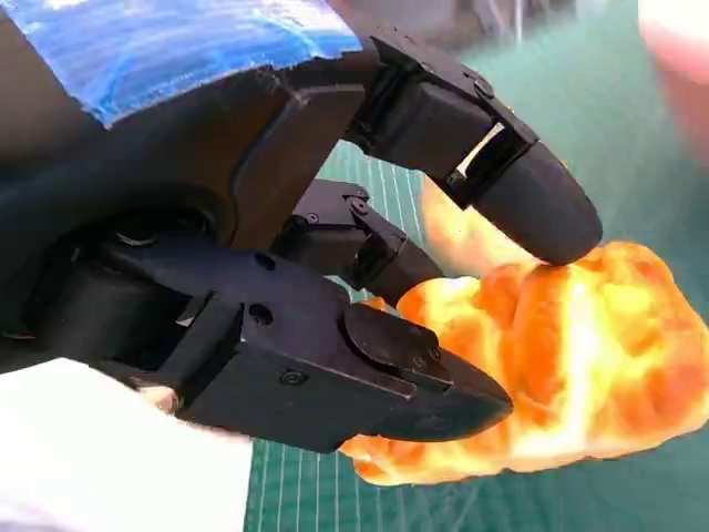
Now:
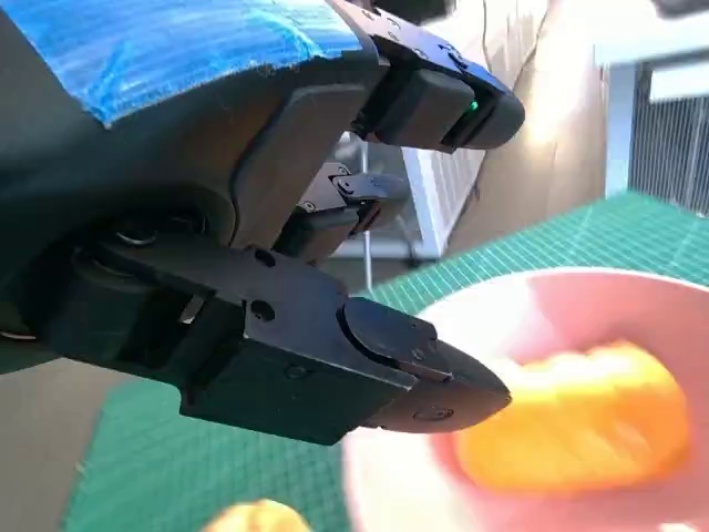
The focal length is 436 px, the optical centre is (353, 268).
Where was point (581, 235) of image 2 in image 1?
out of view
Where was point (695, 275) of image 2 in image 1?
out of view
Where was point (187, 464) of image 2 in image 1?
[380, 162]
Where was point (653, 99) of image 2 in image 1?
out of view
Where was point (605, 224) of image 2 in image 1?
out of view
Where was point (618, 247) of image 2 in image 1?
out of view
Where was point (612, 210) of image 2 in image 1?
out of view
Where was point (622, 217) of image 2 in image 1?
out of view
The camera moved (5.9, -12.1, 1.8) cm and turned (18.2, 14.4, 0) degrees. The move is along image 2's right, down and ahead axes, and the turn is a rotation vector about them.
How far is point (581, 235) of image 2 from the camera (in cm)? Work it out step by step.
In image 1: out of view, so can't triangulate
Depth ≈ 42.8 cm
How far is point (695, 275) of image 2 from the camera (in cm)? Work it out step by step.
In image 1: out of view, so can't triangulate
Depth ≈ 34.2 cm
